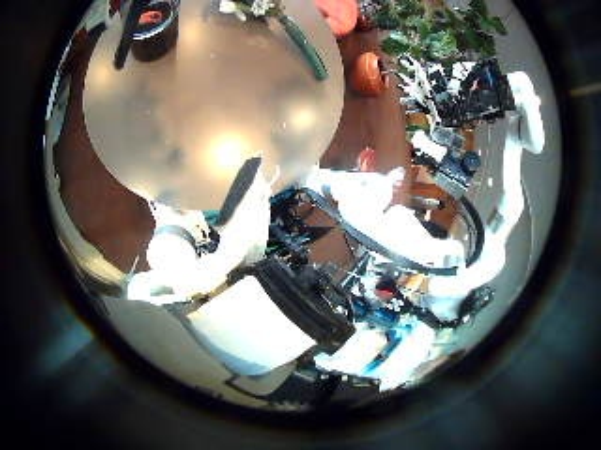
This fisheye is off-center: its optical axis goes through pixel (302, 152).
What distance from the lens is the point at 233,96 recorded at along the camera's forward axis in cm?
30.3

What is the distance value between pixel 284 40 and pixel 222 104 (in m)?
0.303

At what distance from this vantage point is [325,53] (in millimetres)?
499

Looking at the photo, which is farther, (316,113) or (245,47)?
(316,113)

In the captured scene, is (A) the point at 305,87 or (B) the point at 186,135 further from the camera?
(A) the point at 305,87

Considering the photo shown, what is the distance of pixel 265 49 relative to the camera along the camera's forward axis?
13.88 inches

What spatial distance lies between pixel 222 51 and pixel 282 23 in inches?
9.78

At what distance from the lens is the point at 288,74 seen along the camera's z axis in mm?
399

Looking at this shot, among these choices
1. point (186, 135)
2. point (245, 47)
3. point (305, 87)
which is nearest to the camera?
point (186, 135)

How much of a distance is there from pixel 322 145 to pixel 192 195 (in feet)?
1.307

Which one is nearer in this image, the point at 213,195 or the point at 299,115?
the point at 213,195

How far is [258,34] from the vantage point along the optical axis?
33.5 centimetres

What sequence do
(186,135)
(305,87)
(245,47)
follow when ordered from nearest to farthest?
1. (186,135)
2. (245,47)
3. (305,87)

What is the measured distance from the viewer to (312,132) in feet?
1.498

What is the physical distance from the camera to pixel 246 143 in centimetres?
31.0

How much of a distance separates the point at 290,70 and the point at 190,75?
28.1 cm

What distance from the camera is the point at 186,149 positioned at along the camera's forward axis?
0.213 meters

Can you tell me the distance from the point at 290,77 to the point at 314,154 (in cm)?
25.5

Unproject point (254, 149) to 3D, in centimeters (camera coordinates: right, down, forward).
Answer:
(-10.8, -0.8, 30.7)

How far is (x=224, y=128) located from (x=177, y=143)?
0.112 metres

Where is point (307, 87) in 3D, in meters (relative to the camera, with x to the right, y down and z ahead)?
(0.013, -0.215, 0.442)

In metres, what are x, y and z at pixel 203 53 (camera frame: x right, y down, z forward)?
(-0.243, -0.243, 0.254)

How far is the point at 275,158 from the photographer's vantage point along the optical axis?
37.6 centimetres
